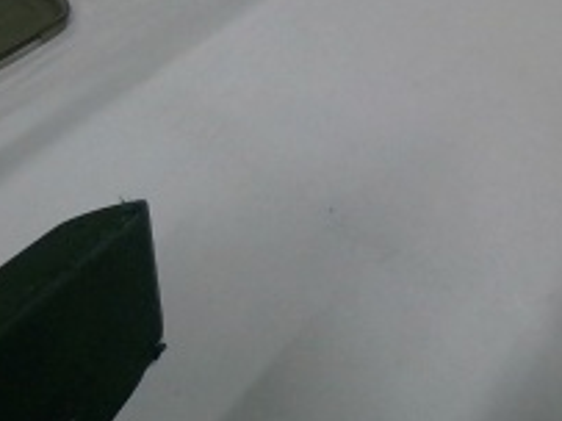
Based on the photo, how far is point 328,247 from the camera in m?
0.140

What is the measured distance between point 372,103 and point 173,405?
0.092 meters

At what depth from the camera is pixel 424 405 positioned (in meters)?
0.118

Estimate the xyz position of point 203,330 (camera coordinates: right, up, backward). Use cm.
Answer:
(-1.5, -2.5, -13.1)

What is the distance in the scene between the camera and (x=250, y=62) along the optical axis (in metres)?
0.177

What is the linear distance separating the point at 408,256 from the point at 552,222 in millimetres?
39

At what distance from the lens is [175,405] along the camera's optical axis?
0.122m

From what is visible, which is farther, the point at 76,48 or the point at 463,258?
the point at 76,48

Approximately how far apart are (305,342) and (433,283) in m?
0.031

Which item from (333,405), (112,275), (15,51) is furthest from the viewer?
(15,51)

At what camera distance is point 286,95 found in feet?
0.554

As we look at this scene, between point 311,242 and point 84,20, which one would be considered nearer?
point 311,242

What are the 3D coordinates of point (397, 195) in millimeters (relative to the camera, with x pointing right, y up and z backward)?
(29, 4, -148)

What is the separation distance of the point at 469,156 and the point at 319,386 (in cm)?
7.2

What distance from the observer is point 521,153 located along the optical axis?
0.504ft

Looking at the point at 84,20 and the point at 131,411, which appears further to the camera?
the point at 84,20

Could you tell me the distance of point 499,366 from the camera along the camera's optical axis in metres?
0.122

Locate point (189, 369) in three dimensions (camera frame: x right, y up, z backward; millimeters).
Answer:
(-17, -31, -126)

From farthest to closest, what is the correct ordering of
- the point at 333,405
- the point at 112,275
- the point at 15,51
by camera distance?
the point at 15,51
the point at 333,405
the point at 112,275

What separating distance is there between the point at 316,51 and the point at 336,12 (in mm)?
20

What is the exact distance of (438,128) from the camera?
16.0 centimetres

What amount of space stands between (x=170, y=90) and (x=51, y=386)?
11.4 cm

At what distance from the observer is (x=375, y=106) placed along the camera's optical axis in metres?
0.166
